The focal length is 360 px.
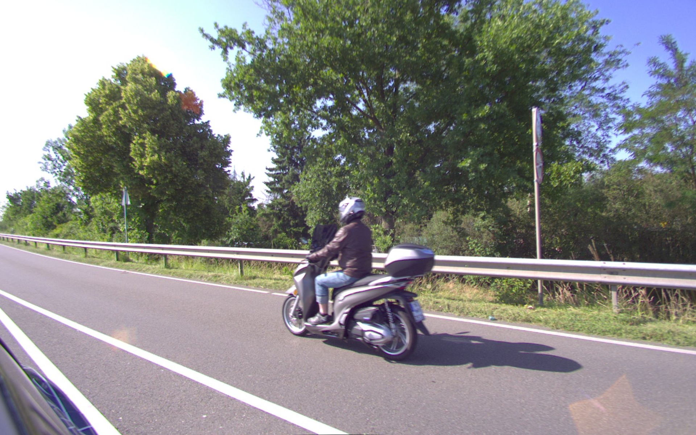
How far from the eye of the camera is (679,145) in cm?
1188

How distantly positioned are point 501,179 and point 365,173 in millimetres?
3537

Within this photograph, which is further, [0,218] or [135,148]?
[0,218]

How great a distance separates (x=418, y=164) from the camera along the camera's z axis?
10892 millimetres

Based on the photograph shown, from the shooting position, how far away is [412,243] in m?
3.44

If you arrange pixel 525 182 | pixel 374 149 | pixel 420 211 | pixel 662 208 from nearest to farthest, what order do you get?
pixel 525 182
pixel 420 211
pixel 374 149
pixel 662 208

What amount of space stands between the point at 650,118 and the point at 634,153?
5.63ft

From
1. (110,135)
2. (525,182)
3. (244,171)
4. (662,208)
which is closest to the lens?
(525,182)

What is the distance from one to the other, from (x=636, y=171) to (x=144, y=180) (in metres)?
21.8

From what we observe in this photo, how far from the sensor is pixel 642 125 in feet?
40.9

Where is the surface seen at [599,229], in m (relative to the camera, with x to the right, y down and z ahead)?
(9.89, 0.48, 13.95)

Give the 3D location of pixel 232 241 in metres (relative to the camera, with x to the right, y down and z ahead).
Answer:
(-8.86, 2.00, 29.20)

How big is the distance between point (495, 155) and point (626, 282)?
4356 mm

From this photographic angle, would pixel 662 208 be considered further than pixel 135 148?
No

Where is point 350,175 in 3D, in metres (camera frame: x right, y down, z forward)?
(0.26, -1.26, 11.52)

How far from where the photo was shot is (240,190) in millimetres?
45582

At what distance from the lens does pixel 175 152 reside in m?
17.1

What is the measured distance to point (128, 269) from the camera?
12295mm

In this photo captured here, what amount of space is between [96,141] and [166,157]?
13.4 ft

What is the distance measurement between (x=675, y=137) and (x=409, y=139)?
28.9ft

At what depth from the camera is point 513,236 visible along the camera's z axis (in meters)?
15.2

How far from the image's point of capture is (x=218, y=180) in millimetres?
19524

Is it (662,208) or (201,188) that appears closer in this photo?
(662,208)
